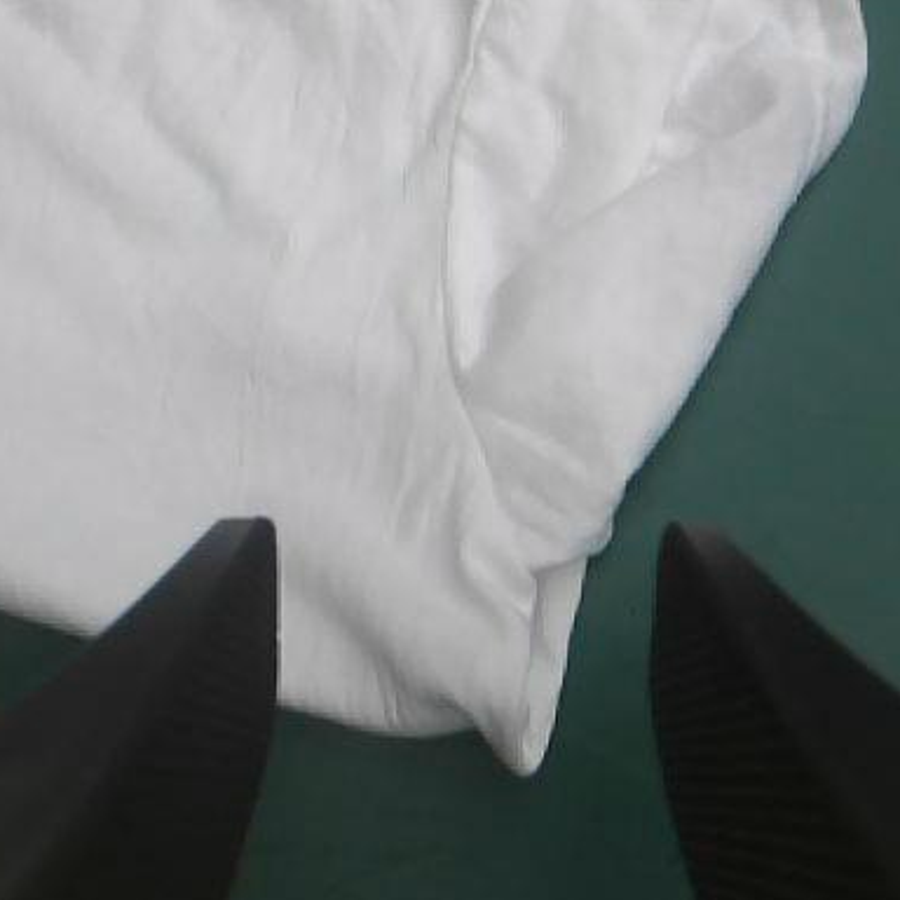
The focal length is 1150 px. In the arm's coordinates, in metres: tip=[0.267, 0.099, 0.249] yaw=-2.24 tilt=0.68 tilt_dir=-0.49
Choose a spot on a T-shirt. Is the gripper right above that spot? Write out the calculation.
T-shirt: pixel (317, 160)
Spot straight below the gripper: (547, 638)
Gap right in the picture ≈ -0.064 m
Gap up in the picture ≈ 0.126 m
Picture right, in the arm's axes = (cos(yaw), sin(yaw)) = (cos(-2.24), sin(-2.24)) = (-0.620, -0.784)
Picture up, in the arm's axes = (-sin(yaw), cos(yaw)) = (0.784, -0.620)
Move = gap right * picture right + gap up * picture up = -0.064 * (-0.620, -0.784) + 0.126 * (0.784, -0.620) = (0.138, -0.028) m
Target = tip + move = (0.267, 0.099) + (0.138, -0.028) = (0.405, 0.071) m
Length of the move = sqrt(0.138^2 + (-0.028)^2) = 0.141 m
Lined up (within 0.02 m)? 0.141 >= 0.02, so no
